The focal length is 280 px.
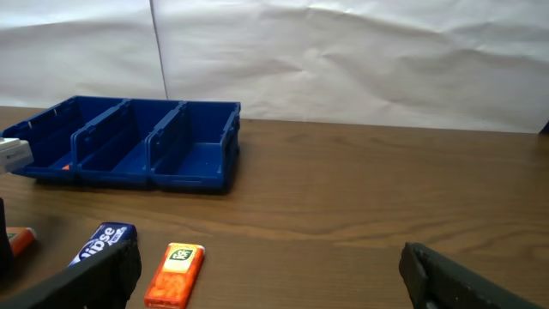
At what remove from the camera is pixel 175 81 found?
0.583 meters

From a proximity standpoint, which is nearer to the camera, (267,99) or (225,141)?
(225,141)

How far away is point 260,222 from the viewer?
0.345 m

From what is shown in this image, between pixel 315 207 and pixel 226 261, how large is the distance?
13.8 cm

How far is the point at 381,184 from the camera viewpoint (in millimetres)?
419

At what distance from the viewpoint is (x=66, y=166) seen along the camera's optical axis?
41.1 centimetres

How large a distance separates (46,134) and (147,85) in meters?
0.221

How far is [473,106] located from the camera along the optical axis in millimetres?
564

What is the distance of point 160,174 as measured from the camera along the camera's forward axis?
0.375m

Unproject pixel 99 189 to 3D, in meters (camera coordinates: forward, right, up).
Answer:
(0.395, -0.245, -0.045)

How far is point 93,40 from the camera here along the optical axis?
55.7cm

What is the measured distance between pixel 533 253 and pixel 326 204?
0.773ft

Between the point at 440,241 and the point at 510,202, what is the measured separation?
0.157 metres

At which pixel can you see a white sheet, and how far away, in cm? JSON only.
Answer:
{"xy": [343, 60], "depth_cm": 53.7}

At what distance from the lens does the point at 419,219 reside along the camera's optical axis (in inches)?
14.04

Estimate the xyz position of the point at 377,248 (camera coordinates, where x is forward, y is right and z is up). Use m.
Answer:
(0.315, 0.118, -0.103)

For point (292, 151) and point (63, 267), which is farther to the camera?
point (292, 151)

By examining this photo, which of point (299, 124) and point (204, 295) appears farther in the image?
point (299, 124)
